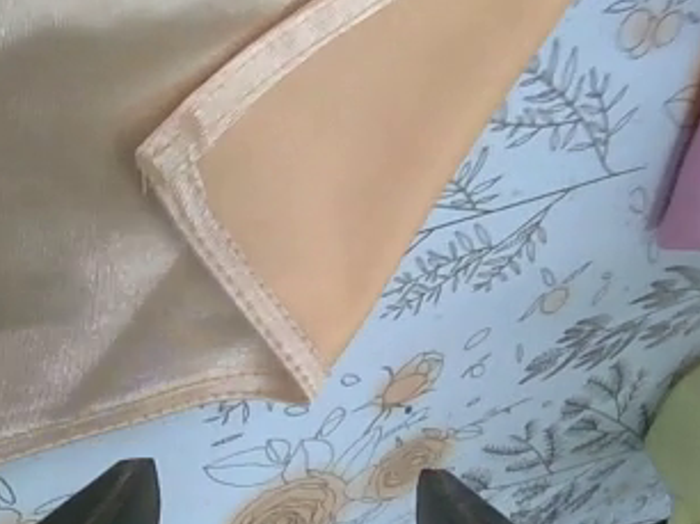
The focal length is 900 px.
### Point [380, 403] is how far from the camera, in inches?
9

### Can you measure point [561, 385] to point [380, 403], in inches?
3

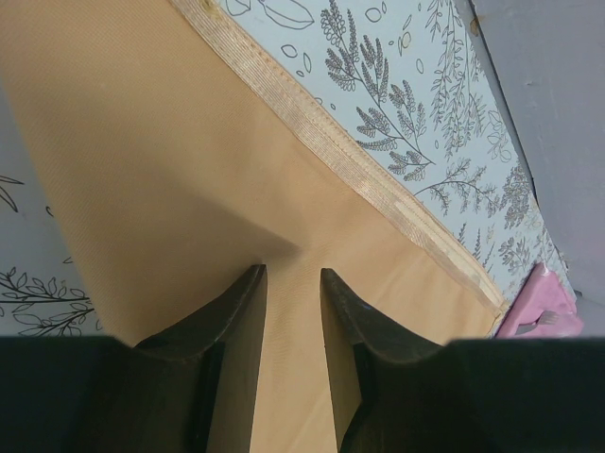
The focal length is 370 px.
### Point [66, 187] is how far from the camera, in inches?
4

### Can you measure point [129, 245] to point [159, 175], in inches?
1

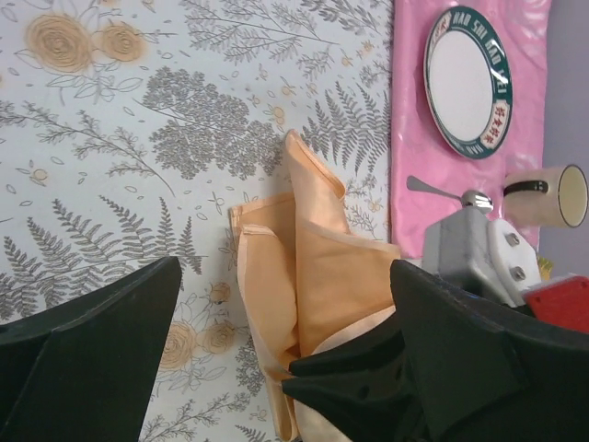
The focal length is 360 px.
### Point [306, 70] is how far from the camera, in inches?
14

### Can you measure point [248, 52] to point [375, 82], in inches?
6

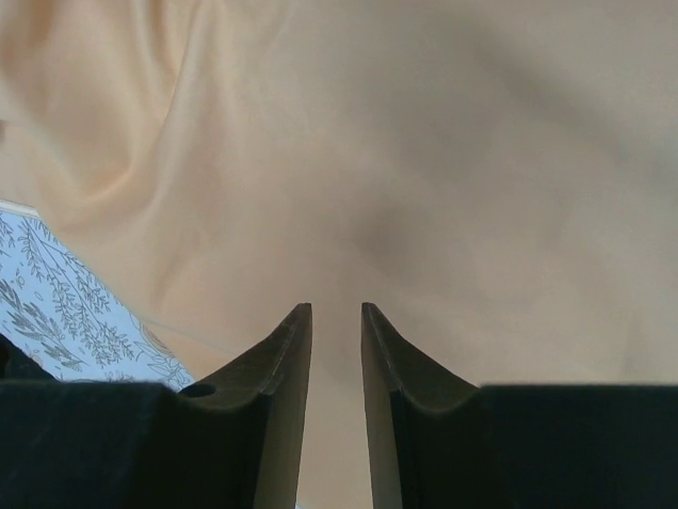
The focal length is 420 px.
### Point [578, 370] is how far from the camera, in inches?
7

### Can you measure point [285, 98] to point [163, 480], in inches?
7

